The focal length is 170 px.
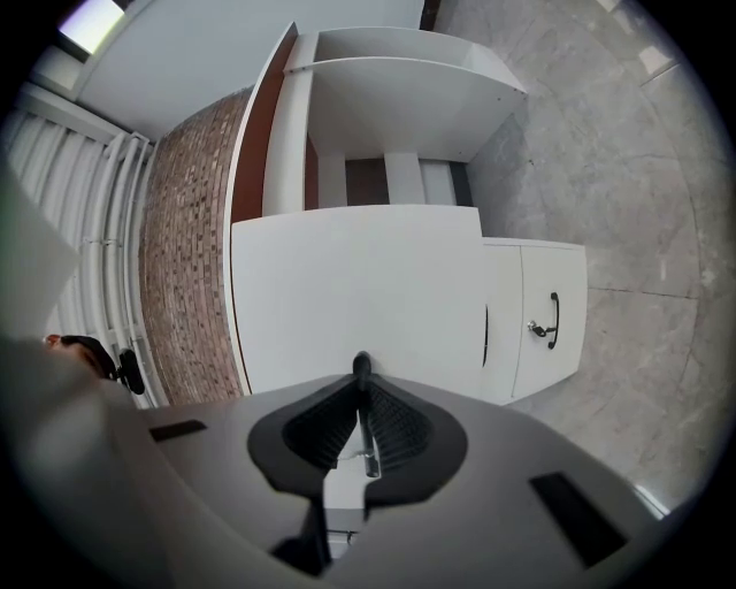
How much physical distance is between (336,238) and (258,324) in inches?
3.01

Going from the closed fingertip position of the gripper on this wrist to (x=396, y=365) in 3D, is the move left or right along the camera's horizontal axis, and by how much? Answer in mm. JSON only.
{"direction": "right", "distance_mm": 27}

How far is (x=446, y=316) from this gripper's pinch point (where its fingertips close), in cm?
7.1

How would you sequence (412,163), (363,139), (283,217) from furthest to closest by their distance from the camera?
(412,163)
(363,139)
(283,217)

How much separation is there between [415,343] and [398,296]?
33mm

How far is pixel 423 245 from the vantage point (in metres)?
0.105

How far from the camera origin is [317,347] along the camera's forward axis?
107 mm

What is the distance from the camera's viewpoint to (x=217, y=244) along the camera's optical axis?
2.673ft

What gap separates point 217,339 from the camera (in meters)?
0.859

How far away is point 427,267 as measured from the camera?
0.349 feet

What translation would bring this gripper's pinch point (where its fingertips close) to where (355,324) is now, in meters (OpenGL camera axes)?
(0.001, 0.032, 0.000)

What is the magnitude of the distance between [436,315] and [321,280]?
0.251 ft

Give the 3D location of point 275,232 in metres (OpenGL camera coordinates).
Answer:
(-0.057, 0.037, -0.101)

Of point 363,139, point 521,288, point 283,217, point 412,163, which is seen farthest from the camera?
point 412,163

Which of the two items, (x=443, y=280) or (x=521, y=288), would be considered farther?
(x=521, y=288)

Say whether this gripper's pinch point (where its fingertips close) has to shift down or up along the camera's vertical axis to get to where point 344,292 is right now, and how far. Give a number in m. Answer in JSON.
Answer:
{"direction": "up", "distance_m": 0.052}

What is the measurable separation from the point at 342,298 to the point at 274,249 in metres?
0.054

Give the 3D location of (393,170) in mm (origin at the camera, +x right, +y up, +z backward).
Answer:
(118, 506, -643)

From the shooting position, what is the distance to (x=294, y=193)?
10.41 inches

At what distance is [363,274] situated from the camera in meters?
0.105

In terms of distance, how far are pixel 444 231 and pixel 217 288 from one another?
1162 millimetres

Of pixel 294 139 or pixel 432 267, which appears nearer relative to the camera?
pixel 432 267

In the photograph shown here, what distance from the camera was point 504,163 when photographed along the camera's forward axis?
0.458 metres

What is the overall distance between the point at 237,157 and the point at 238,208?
0.085 metres

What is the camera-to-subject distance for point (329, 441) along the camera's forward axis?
0.070 m

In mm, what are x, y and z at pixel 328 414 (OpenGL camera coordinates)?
(-18, -59, -72)

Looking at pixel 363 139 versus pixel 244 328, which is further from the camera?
pixel 363 139
